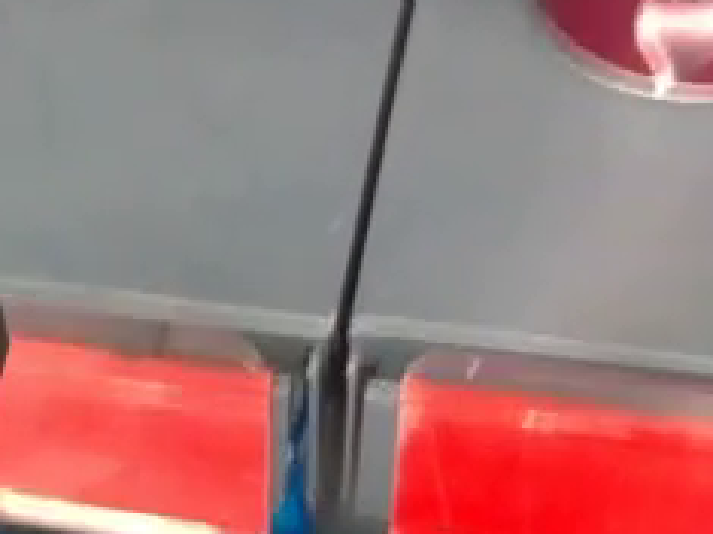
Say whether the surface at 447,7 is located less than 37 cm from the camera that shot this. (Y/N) Y
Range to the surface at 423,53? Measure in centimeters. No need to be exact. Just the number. 24
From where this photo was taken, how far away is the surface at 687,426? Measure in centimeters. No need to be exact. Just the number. 18
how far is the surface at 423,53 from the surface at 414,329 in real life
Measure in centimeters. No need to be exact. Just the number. 8
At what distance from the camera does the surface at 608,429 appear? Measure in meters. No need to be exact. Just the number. 0.18
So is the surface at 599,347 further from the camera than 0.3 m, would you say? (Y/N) N
